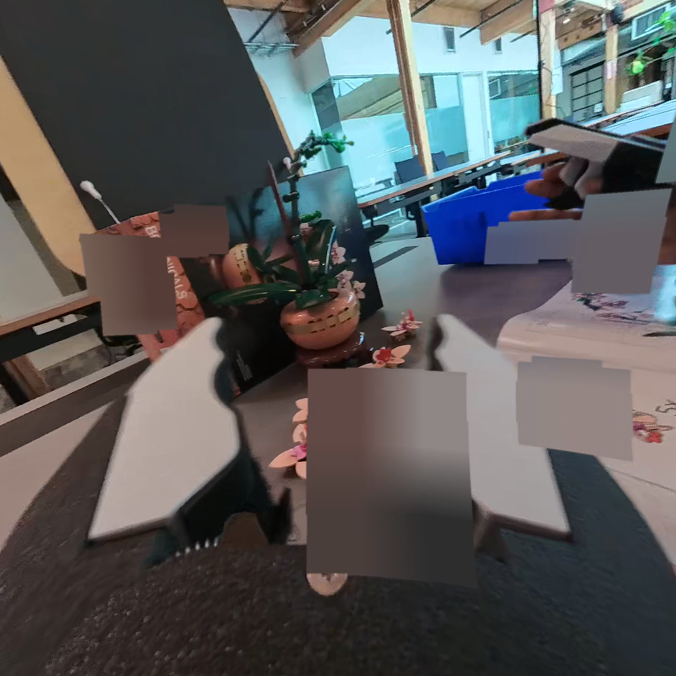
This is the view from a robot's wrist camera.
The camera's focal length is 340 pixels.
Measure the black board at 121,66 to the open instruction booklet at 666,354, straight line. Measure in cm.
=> Approximately 59.8cm.
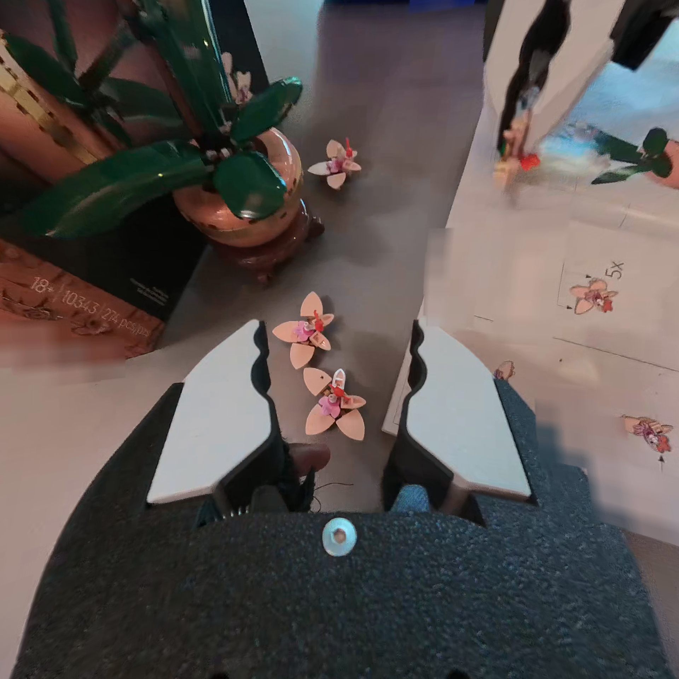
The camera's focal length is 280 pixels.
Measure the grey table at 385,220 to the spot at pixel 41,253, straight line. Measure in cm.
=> Approximately 21.6cm.
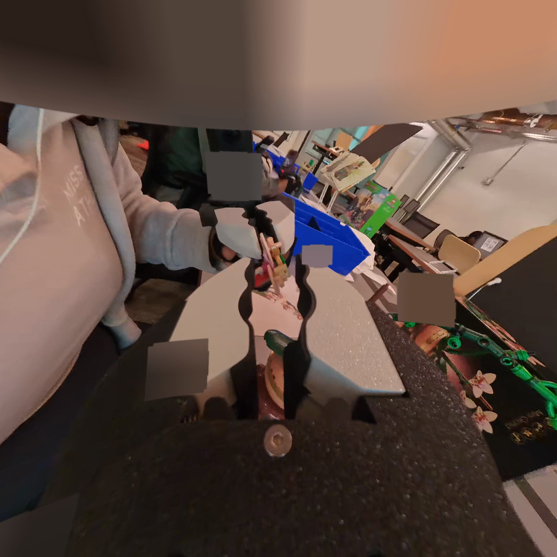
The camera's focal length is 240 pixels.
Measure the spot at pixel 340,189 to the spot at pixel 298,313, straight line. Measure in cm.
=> Approximately 88.6cm.
